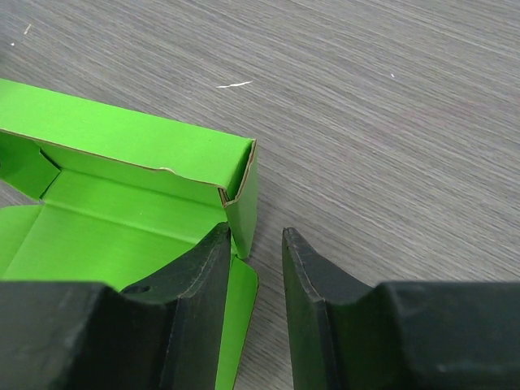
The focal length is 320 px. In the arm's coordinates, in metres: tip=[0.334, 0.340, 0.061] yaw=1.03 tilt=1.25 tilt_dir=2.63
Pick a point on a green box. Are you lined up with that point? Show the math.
Green box: at (132, 186)
Spot straight below the gripper: (255, 233)
Gap right in the image ≈ -0.074 m
Gap up in the image ≈ 0.035 m
Image right, in the arm's axes = (cos(yaw), sin(yaw)) = (cos(1.03), sin(1.03)) = (0.515, 0.857)
Image up, in the arm's axes = (-sin(yaw), cos(yaw)) = (-0.857, 0.515)
Move = gap right × image right + gap up × image up = -0.074 × (0.515, 0.857) + 0.035 × (-0.857, 0.515) = (-0.068, -0.045) m
Target = tip + move = (0.334, 0.340) + (-0.068, -0.045) = (0.266, 0.295) m
Length of the move = √((-0.068)² + (-0.045)²) = 0.082 m
Lined up (within 0.02 m)? 0.082 ≥ 0.02, so no
